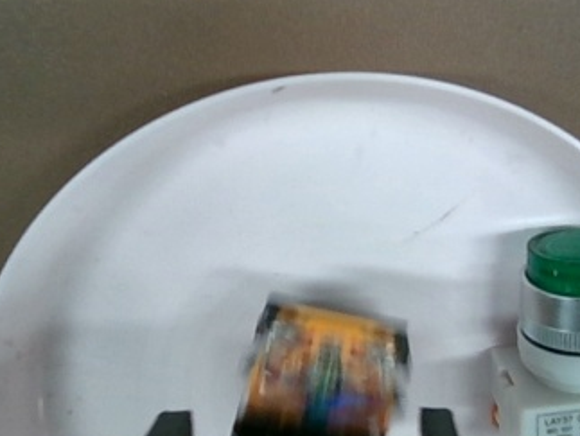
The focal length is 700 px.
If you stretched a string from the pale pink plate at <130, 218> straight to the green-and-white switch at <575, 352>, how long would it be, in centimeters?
I'd say 11.0cm.

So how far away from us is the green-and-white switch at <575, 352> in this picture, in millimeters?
Somewhere near 157mm.

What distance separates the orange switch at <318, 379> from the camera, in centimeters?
Depth: 16.7cm.

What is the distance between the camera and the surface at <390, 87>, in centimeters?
The depth is 15.3cm.

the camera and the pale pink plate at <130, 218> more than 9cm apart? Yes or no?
yes

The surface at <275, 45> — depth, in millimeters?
Around 164mm.

